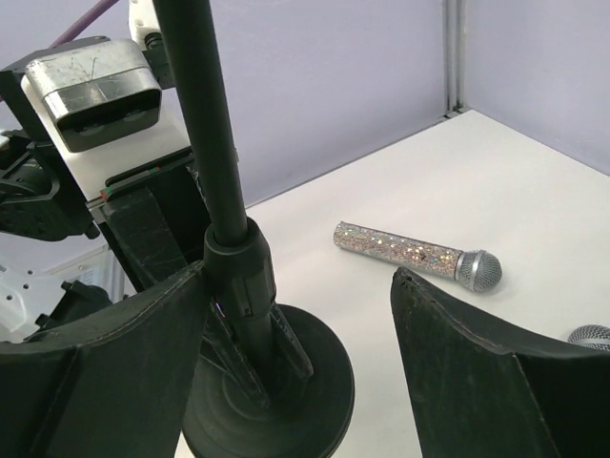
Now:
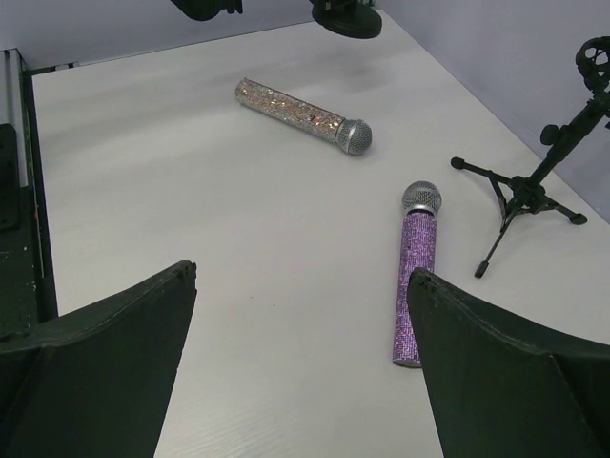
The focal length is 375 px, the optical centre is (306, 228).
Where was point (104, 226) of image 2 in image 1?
hidden
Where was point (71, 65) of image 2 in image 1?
hidden
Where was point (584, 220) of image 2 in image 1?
out of view
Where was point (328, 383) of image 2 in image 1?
out of view
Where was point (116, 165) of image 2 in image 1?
hidden
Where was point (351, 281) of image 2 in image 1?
out of view
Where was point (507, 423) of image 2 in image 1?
on the gripper
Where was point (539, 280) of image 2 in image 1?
out of view
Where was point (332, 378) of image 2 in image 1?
out of view
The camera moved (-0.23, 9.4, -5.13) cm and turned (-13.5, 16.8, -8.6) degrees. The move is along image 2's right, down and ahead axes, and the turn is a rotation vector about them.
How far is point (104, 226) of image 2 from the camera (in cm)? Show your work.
Same point in image 1: hidden, so can't triangulate
Estimated depth ≈ 47.2 cm
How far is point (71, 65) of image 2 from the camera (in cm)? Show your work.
Same point in image 1: hidden, so can't triangulate
Estimated depth ≈ 70.5 cm
